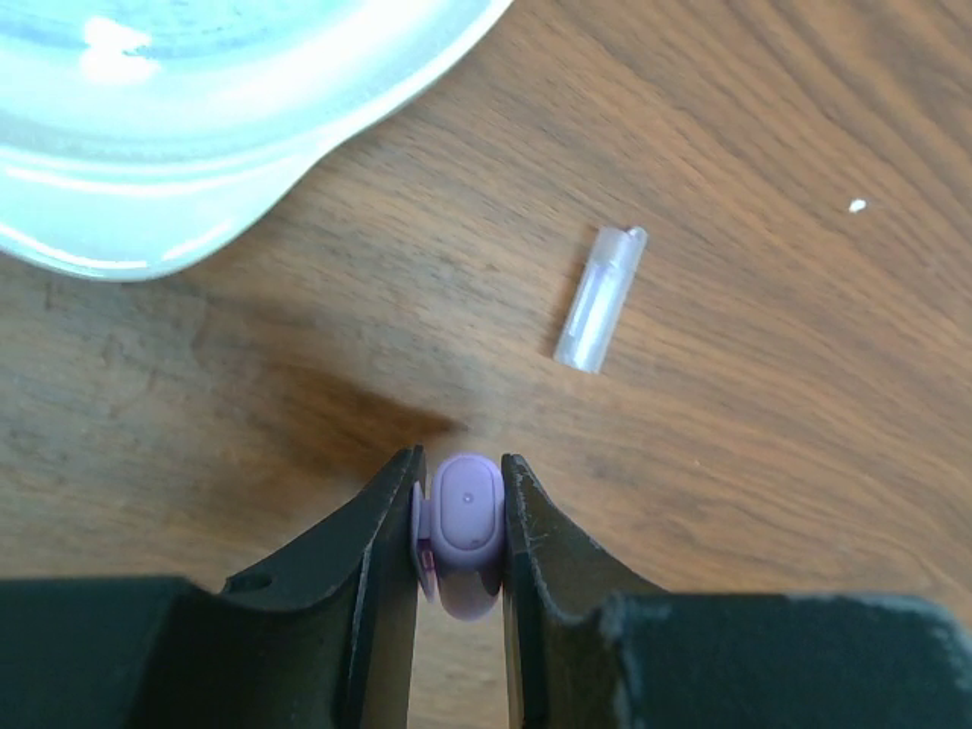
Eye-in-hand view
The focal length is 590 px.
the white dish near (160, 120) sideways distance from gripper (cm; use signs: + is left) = 6
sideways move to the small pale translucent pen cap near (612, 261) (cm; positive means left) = -4
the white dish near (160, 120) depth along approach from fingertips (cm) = 3
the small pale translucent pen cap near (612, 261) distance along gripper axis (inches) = 2
